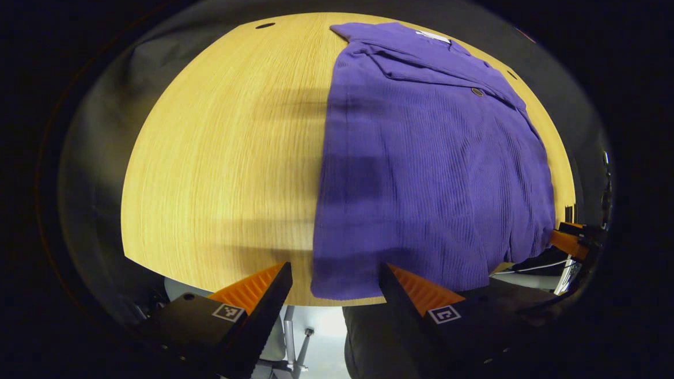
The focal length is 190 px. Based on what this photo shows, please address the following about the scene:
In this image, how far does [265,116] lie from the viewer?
0.558 ft

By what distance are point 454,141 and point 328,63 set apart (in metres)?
0.196

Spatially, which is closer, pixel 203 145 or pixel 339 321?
pixel 203 145

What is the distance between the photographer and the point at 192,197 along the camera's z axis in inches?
5.84

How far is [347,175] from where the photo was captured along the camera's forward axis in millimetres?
155

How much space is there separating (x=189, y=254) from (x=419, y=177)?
249mm

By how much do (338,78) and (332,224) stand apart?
0.610 feet

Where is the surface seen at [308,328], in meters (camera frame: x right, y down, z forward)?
(-0.170, 0.948, 0.797)

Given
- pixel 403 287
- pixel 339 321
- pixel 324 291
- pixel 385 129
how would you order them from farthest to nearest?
pixel 339 321 > pixel 385 129 > pixel 324 291 > pixel 403 287

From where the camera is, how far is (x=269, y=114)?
6.72 inches

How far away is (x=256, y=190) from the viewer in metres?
0.153

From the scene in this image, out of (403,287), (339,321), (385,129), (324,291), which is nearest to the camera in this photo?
(403,287)

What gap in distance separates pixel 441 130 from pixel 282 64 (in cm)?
22.7

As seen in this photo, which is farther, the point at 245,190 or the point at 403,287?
the point at 245,190

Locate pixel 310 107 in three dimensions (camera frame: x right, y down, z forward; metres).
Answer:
(-0.028, -0.097, 0.174)

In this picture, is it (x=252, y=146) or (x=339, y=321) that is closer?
(x=252, y=146)

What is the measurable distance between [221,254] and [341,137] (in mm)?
170

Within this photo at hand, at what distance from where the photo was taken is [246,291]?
8.4 centimetres

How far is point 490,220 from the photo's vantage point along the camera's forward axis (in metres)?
0.149

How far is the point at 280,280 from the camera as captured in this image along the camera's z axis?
0.109m

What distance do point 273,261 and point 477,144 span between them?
0.264 m

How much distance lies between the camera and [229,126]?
0.167m

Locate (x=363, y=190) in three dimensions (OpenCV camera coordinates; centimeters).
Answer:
(2.2, 0.1, 15.1)
